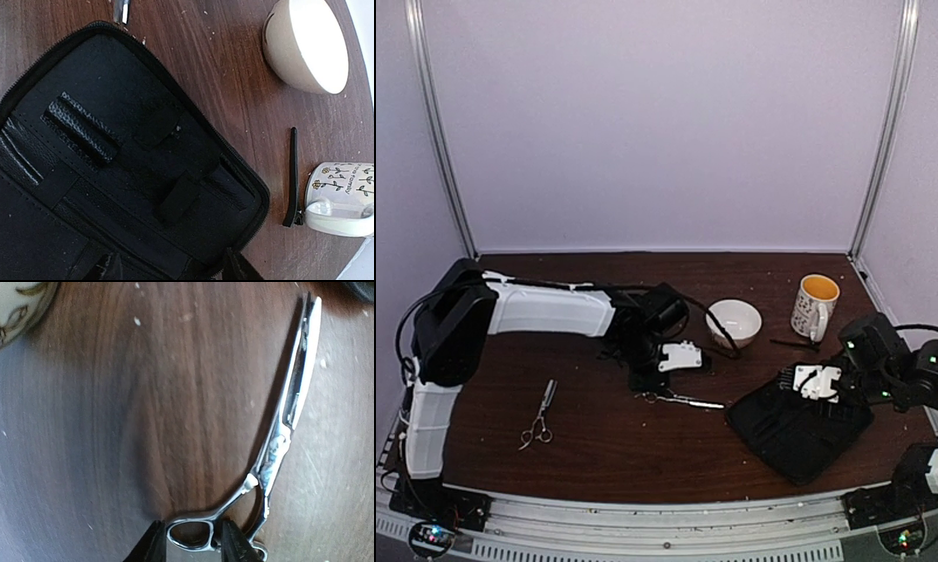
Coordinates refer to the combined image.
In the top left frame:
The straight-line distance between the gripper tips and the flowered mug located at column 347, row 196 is 0.228 metres.
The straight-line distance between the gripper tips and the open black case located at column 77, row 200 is 0.088 metres.
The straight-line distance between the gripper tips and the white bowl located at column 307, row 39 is 0.209 metres.
